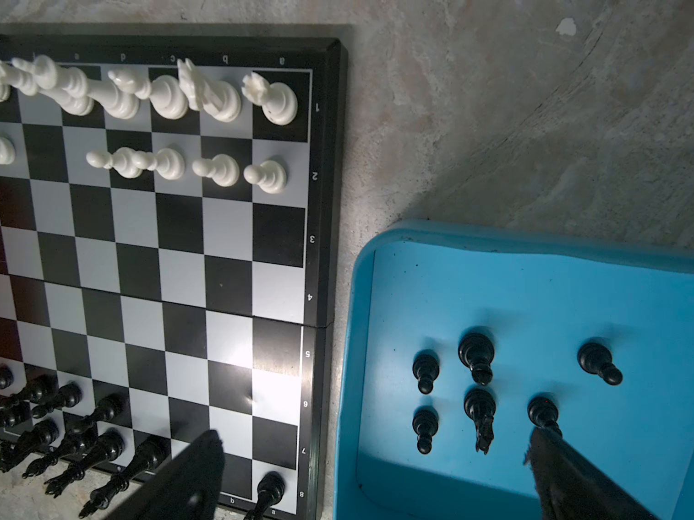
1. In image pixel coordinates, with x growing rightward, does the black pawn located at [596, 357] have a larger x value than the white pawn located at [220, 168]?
yes
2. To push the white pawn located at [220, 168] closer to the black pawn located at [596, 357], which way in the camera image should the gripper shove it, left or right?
right
